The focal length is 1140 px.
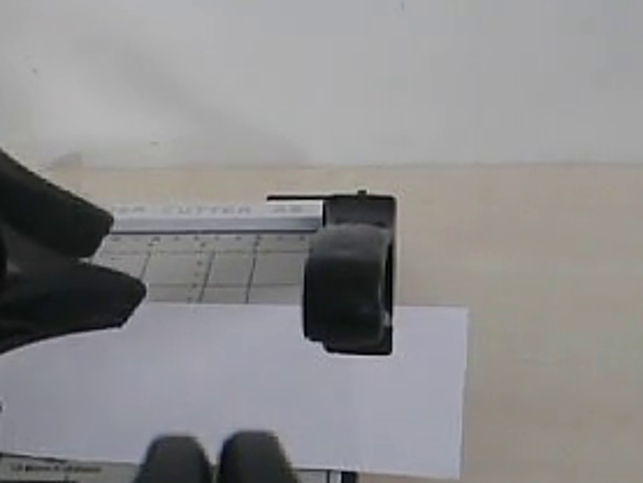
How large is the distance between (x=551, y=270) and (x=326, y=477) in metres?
0.23

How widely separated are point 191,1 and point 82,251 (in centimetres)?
29.8

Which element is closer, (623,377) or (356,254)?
(356,254)

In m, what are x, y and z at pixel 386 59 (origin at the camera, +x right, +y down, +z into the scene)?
(0.038, -0.108, 0.677)

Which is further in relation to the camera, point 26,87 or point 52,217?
point 26,87

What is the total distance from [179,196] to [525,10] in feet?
0.74

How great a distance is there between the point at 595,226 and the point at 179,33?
262 millimetres

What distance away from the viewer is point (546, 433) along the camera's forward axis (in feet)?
1.55

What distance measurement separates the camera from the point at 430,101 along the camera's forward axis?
27.10 inches

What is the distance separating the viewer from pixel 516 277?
1.917 feet

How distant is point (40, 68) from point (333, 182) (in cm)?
19.4

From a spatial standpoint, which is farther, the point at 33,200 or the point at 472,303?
the point at 472,303

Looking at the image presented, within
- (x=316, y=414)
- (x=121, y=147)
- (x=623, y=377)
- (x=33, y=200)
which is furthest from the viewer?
(x=121, y=147)

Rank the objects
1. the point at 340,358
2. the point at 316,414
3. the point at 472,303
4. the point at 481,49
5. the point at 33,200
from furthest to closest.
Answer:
the point at 481,49, the point at 472,303, the point at 340,358, the point at 316,414, the point at 33,200

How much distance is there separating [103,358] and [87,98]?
0.938 ft

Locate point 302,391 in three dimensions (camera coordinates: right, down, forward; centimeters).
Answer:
(-0.7, 5.7, 43.6)

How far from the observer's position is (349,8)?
0.66m

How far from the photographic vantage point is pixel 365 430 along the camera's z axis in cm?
41.4

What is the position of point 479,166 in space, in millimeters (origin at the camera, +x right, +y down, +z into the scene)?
(95, -46, 704)

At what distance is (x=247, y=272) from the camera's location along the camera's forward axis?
516 mm

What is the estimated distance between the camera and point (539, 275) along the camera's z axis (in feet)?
1.91

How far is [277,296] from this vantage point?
49.8cm

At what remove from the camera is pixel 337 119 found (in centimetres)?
69.9
